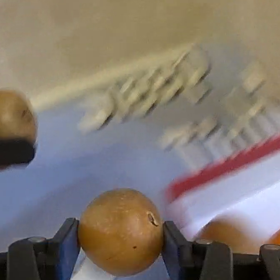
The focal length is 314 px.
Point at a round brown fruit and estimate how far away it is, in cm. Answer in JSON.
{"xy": [121, 230], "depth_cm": 11.9}
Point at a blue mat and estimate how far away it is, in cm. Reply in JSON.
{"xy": [53, 182], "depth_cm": 36.1}
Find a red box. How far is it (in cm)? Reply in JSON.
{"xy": [266, 144], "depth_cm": 25.3}
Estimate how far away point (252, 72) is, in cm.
34.0
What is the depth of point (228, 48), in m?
0.380
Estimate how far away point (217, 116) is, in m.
0.357
